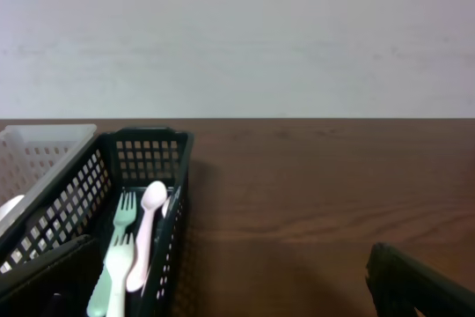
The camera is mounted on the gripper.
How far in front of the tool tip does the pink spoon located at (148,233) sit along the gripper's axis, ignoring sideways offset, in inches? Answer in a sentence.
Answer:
In the pointing direction, the distance still to close between the jaws and the pink spoon located at (148,233) is 6.8 in.
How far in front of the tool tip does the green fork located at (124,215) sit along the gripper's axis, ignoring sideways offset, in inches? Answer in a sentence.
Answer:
In the pointing direction, the distance still to close between the jaws and the green fork located at (124,215) is 8.2 in.
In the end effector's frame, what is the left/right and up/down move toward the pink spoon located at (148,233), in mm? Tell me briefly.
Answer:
Move 92 mm left and 131 mm down.
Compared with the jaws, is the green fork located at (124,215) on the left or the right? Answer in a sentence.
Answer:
To line up with the green fork located at (124,215), the gripper must shift left.
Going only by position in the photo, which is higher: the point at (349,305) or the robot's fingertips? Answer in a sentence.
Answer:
The robot's fingertips are higher in the photo.
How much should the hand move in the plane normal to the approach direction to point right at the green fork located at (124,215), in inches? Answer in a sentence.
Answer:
It's 5.1 in left and 5.2 in down in the gripper's frame.
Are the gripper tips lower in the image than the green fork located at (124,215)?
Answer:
Yes.
